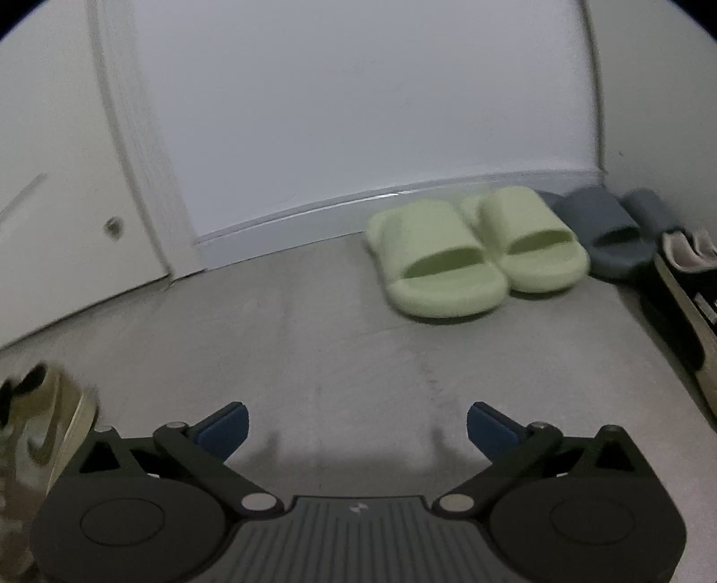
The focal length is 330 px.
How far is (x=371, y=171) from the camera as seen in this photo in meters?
0.491

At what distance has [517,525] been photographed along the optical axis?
0.045m

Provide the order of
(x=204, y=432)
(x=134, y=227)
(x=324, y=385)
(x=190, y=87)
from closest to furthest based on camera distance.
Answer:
(x=204, y=432)
(x=324, y=385)
(x=190, y=87)
(x=134, y=227)

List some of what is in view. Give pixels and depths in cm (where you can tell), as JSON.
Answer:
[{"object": "baseboard", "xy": [359, 202], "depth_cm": 50.7}, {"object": "olive sneaker", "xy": [45, 422]}, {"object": "green slides", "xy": [475, 251], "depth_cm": 31.0}]

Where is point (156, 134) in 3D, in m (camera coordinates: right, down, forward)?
(-0.324, -0.287, 0.386)

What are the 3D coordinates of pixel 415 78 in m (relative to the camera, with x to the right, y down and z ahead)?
(0.078, -0.364, 0.406)

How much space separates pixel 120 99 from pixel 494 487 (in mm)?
616

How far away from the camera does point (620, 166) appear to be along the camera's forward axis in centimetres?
42.6

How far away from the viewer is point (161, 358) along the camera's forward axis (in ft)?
1.183

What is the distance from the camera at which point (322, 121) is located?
0.433m

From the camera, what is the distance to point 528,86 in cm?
41.6

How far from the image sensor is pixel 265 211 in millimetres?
507

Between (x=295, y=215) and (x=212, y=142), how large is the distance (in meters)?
0.183

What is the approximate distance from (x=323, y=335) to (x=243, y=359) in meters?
0.089

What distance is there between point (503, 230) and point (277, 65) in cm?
38.9

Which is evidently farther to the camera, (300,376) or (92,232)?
(92,232)

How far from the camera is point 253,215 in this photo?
0.508 meters

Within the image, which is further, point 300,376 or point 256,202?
point 256,202
